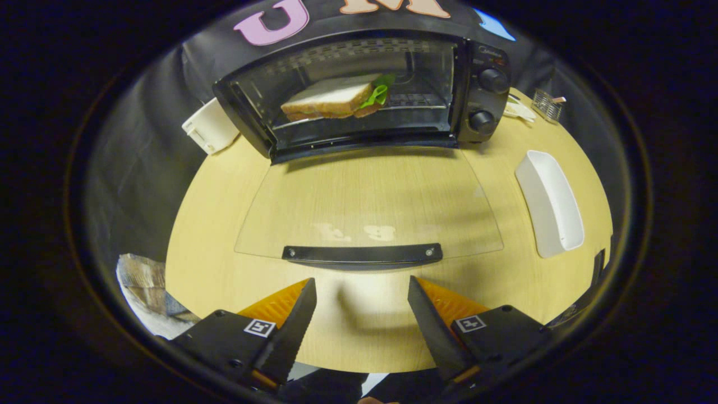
Between the round wooden table at <213, 235> and the spot at pixel <243, 292>, what's the distance? Tell me briefly.
Answer:
Straight line: 13.7 centimetres.
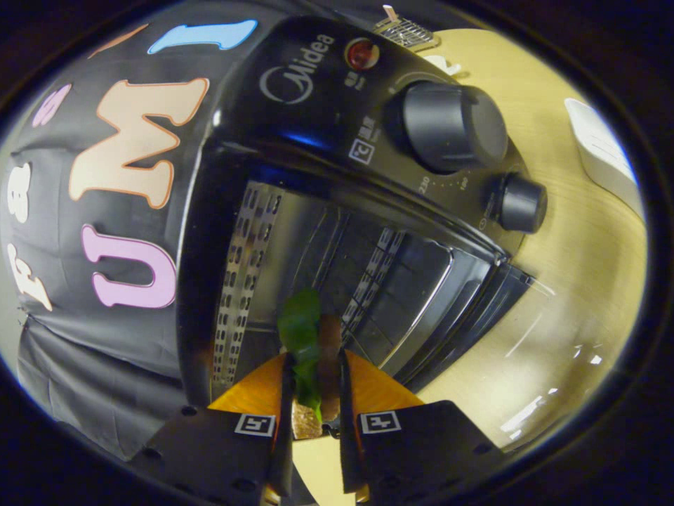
Between the large round black knob at <455, 126> and the spot at pixel <283, 404>, what's the distance? Tell me briefly.
Answer:
Straight line: 13.1 centimetres.
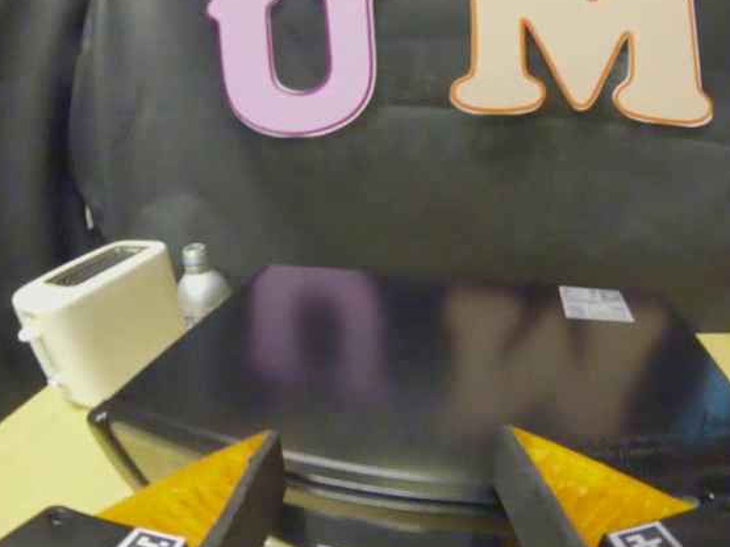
Between the spot at pixel <338, 350> and the spot at pixel <546, 115>, what's the distance? Tell me briefly.
Answer:
Straight line: 44.1 centimetres.
